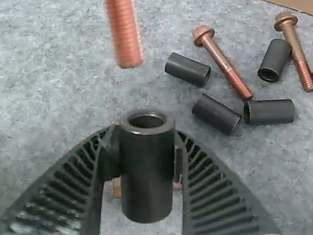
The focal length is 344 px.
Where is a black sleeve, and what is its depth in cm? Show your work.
Location: (145, 174)
Edges: (146, 109), (146, 223)
Size in the image = 223 - 109 = 114 px
Real size ≈ 4.3 cm
Depth = focal length × real size / size in the image = 344 × 4.3 / 114 = 13.0 cm
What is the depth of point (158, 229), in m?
0.229
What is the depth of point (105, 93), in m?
0.283
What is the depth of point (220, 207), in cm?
9.2
